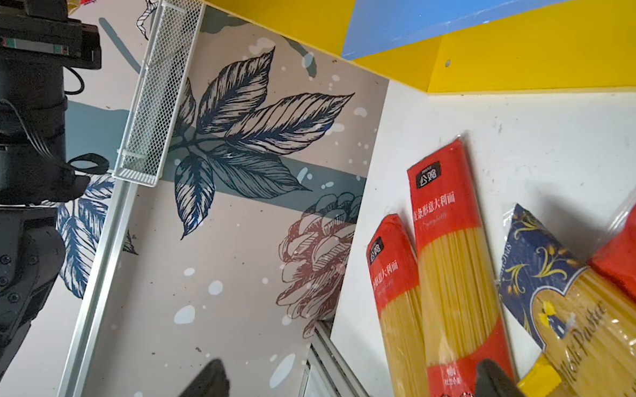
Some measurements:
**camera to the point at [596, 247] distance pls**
~0.246 m

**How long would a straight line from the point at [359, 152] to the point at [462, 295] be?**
~0.397 m

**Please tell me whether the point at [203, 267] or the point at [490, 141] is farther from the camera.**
the point at [203, 267]

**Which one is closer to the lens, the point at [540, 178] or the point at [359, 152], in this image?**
the point at [540, 178]

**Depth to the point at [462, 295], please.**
~0.335 m

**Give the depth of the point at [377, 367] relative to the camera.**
~0.490 m

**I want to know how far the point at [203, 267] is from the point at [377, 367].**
~0.324 m

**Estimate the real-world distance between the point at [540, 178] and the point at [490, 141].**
~0.078 m

